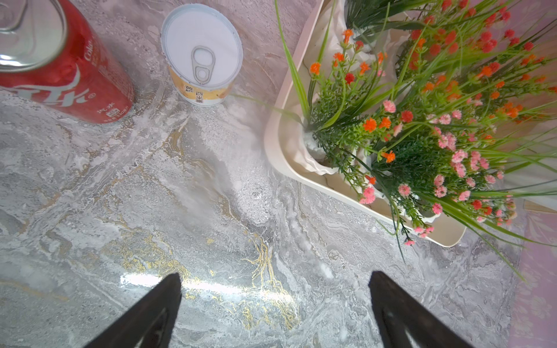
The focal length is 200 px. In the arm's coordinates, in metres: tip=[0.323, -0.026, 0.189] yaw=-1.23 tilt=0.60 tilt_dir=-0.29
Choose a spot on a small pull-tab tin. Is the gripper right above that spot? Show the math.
Small pull-tab tin: at (202, 69)
Going straight down, the gripper lands at: (226, 212)
Gap right in the image ≈ -0.032 m
Gap up in the image ≈ 0.143 m
Image right, in the arm's axes = (cos(yaw), sin(yaw)) = (cos(-1.23), sin(-1.23)) = (0.334, -0.942)
Image up, in the arm's axes = (-sin(yaw), cos(yaw)) = (0.942, 0.334)
Move = gap right * image right + gap up * image up = -0.032 * (0.334, -0.942) + 0.143 * (0.942, 0.334) = (0.124, 0.078) m
Goal = tip + move = (0.323, -0.026) + (0.124, 0.078) = (0.447, 0.052) m
Length of the move = sqrt(0.124^2 + 0.078^2) = 0.146 m
Lined up (within 0.02 m)? 0.146 >= 0.02, so no
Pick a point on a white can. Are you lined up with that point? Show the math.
White can: at (200, 39)
Going straight down, the gripper lands at: (226, 212)
Gap right in the image ≈ -0.033 m
Gap up in the image ≈ 0.170 m
Image right, in the arm's axes = (cos(yaw), sin(yaw)) = (cos(-1.23), sin(-1.23)) = (0.334, -0.942)
Image up, in the arm's axes = (-sin(yaw), cos(yaw)) = (0.942, 0.334)
Move = gap right * image right + gap up * image up = -0.033 * (0.334, -0.942) + 0.170 * (0.942, 0.334) = (0.149, 0.088) m
Goal = tip + move = (0.323, -0.026) + (0.149, 0.088) = (0.472, 0.062) m
Length of the move = sqrt(0.149^2 + 0.088^2) = 0.173 m
Lined up (within 0.02 m)? 0.173 >= 0.02, so no
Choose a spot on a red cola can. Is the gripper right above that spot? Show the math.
Red cola can: at (59, 68)
Going straight down, the gripper lands at: (226, 212)
Gap right in the image ≈ -0.112 m
Gap up in the image ≈ 0.108 m
Image right, in the arm's axes = (cos(yaw), sin(yaw)) = (cos(-1.23), sin(-1.23)) = (0.334, -0.942)
Image up, in the arm's axes = (-sin(yaw), cos(yaw)) = (0.942, 0.334)
Move = gap right * image right + gap up * image up = -0.112 * (0.334, -0.942) + 0.108 * (0.942, 0.334) = (0.064, 0.142) m
Goal = tip + move = (0.323, -0.026) + (0.064, 0.142) = (0.387, 0.116) m
Length of the move = sqrt(0.064^2 + 0.142^2) = 0.156 m
Lined up (within 0.02 m)? 0.156 >= 0.02, so no
